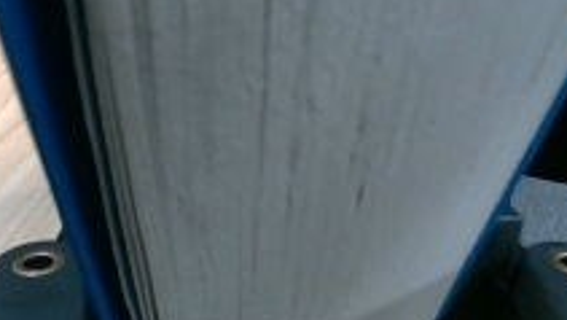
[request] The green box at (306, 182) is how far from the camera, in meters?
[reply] Green box not found
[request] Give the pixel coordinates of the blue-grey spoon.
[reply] Can't see any blue-grey spoon
[request] Estimate the distance from the camera to the spot at pixel (256, 237). In meters, please.
[reply] 0.060 metres
[request] Do you have the pages in sight? Return a boolean.
[reply] True
[request] Check: the spot at pixel (522, 4) nearer than 0.024 metres to camera? Return a boolean.
[reply] False
